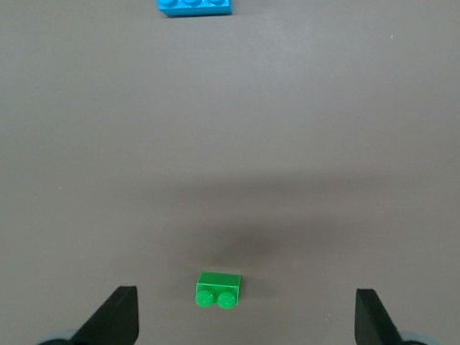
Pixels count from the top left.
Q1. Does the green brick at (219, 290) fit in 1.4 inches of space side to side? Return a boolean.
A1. False

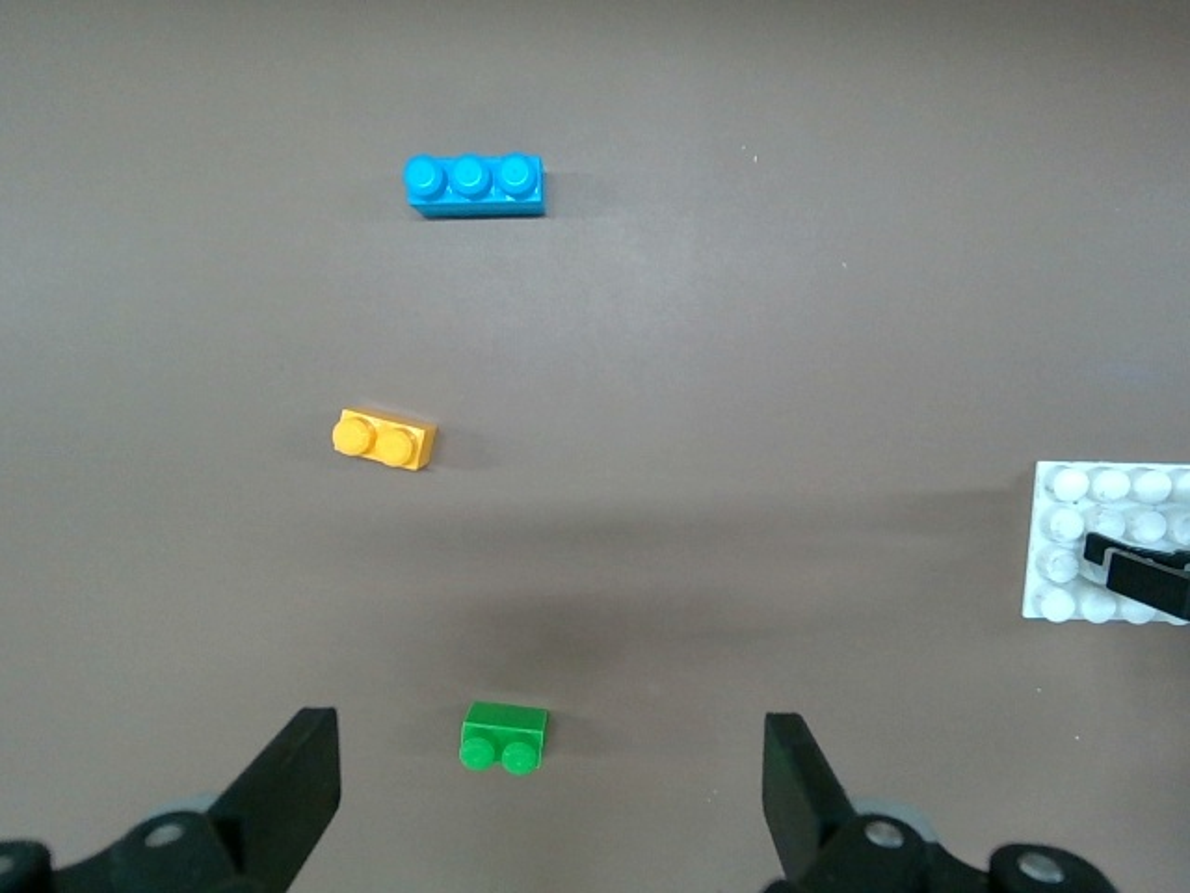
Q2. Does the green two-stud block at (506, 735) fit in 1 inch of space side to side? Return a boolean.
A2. False

